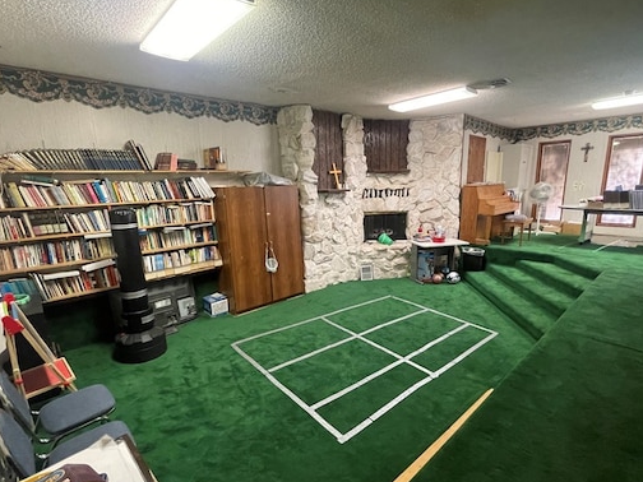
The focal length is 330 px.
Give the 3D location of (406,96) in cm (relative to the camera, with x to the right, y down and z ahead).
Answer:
(108, -182, 420)

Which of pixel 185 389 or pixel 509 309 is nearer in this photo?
pixel 185 389

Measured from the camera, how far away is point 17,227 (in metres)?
3.04

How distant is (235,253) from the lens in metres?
4.19

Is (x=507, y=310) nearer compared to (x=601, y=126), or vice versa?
(x=507, y=310)

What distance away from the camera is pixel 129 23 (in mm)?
2281

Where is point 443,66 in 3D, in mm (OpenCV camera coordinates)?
(1178, -1665, 3193)

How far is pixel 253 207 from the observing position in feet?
14.1

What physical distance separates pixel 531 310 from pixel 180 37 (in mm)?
4325

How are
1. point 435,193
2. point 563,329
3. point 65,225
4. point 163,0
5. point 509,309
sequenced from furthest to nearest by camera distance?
point 435,193
point 509,309
point 65,225
point 563,329
point 163,0

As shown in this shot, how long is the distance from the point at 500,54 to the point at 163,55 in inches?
111

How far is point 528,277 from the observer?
15.1 feet

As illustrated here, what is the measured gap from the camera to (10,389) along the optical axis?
1.78 m

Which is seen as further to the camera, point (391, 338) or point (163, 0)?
point (391, 338)

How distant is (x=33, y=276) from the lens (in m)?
3.11

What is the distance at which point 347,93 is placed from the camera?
13.3 feet

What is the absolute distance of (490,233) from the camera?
19.0ft

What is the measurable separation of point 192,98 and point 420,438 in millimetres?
4322

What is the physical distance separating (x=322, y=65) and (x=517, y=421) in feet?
10.2

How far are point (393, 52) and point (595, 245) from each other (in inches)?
212

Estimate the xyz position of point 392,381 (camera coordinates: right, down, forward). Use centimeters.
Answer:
(59, 119, 265)

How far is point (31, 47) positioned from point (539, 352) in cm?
445

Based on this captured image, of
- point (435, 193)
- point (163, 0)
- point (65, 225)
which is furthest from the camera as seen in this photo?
point (435, 193)
